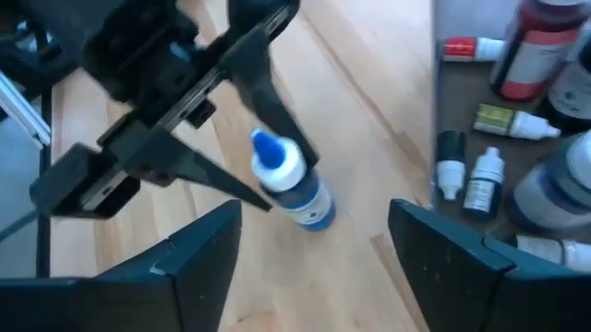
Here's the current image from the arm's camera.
the bottle at (295, 188) left or right of hand: Left
fingertip plane to the bottle at (295, 188): 6.6 cm
